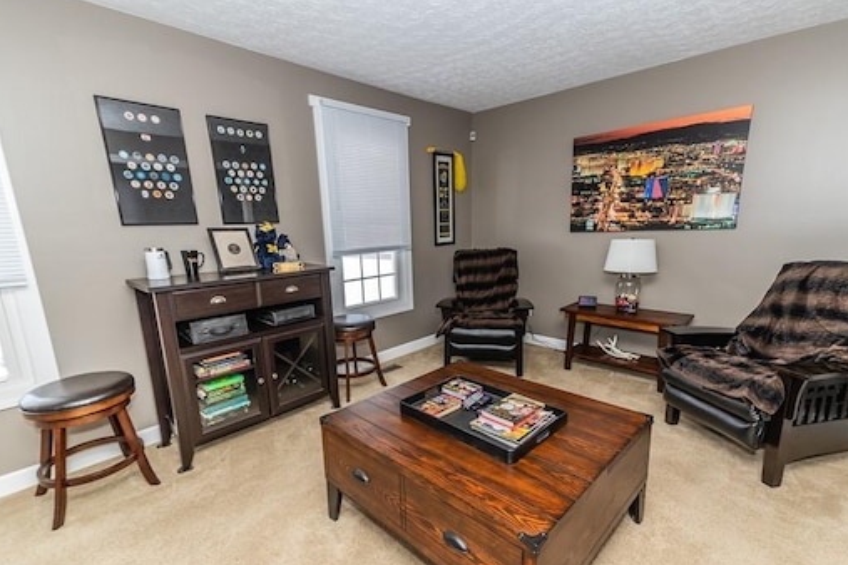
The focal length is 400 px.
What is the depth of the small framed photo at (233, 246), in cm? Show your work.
Edge pixels: (207, 229), (258, 268)
Physical size ≈ 40.6 cm
Apparent size = √((258 - 207)² + (268 - 229)²) = 64 px
Depth = focal length · physical size / apparent size = 400 · 40.6 / 64 = 253.8 cm
